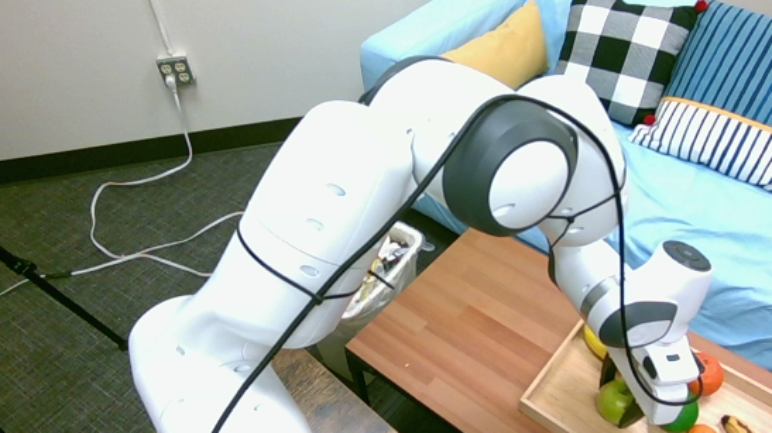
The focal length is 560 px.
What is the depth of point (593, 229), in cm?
55.2
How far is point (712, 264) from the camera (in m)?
0.72
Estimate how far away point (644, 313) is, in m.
0.70
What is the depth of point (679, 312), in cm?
72.0
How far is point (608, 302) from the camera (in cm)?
71.4
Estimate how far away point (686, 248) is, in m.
0.73
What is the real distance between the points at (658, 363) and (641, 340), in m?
0.08
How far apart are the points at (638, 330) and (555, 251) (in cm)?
14.7
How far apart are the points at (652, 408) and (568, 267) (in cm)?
24.8
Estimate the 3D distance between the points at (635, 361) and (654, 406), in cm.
7.4
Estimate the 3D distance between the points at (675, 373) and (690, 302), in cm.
10.5
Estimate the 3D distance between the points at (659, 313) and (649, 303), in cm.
1.8
